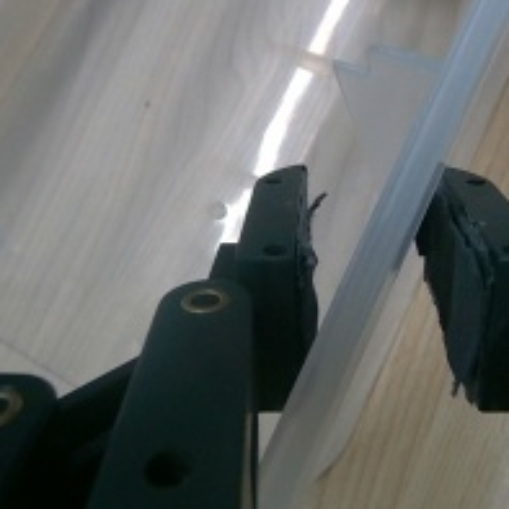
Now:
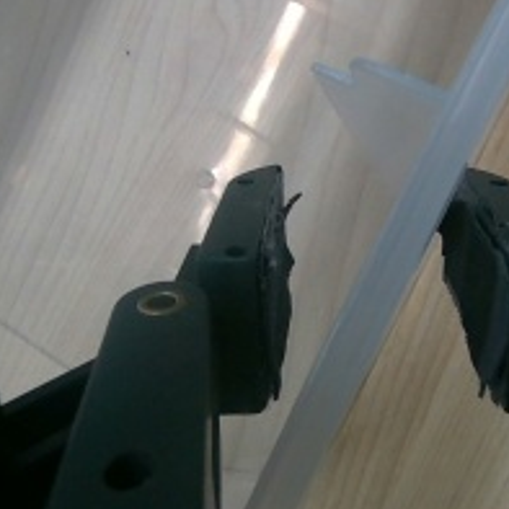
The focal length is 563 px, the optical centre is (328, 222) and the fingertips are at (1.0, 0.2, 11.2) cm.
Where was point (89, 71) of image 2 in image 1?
[114, 119]
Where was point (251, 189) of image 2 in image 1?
[280, 189]
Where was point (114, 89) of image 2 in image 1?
[138, 134]
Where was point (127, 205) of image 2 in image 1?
[148, 236]
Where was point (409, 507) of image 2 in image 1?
out of view
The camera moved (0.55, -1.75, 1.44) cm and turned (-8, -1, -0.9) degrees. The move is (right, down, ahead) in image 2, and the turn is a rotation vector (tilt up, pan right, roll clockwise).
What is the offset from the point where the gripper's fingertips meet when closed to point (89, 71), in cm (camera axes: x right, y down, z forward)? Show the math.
In image 1: (114, 119)
Lens distortion: small
Corrected for the turn = (114, 119) rotated by (8, 1, 0.9) degrees = (120, 33)
Disparity in y = 33 − 71 = -38 px
Pixels from centre = 33 − 222 = -189 px
Depth = (focal length × move down − pixels from centre × move ahead) ÷ disparity = (563 × (-1.75) − (-189) × 1.44) ÷ (-38) = (-985.25 − (-272.16)) ÷ (-38) = -713.09 ÷ (-38) = 18.8 cm
Right of the camera = (x − centre x) × depth ÷ focal length = (89 − 328) × 18.8 ÷ 563 = -8.0 cm
Down from the camera = (y − centre y) × depth ÷ focal length = (71 − 222) × 18.8 ÷ 563 = -5.0 cm
Offset = (right, down, depth) − fingertips = (-8.0, -5.0, 18.8) − (1.0, 0.2, 11.2) = (-9.0, -5.2, 7.6) cm
Between the fingers? no
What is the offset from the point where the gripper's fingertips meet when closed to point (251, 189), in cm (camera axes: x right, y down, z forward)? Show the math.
In image 1: (280, 189)
Lens distortion: small
Corrected for the turn = (280, 189) rotated by (8, 1, 0.9) degrees = (290, 108)
Disparity in y = 108 − 189 = -81 px
Pixels from centre = 108 − 222 = -114 px
Depth = (focal length × move down − pixels from centre × move ahead) ÷ disparity = (563 × (-1.75) − (-114) × 1.44) ÷ (-81) = (-985.25 − (-164.16)) ÷ (-81) = -821.09 ÷ (-81) = 10.1 cm
Right of the camera = (x − centre x) × depth ÷ focal length = (251 − 328) × 10.1 ÷ 563 = -1.4 cm
Down from the camera = (y − centre y) × depth ÷ focal length = (189 − 222) × 10.1 ÷ 563 = -0.6 cm
Offset = (right, down, depth) − fingertips = (-1.4, -0.6, 10.1) − (1.0, 0.2, 11.2) = (-2.4, -0.8, -1.1) cm
Between the fingers? maybe
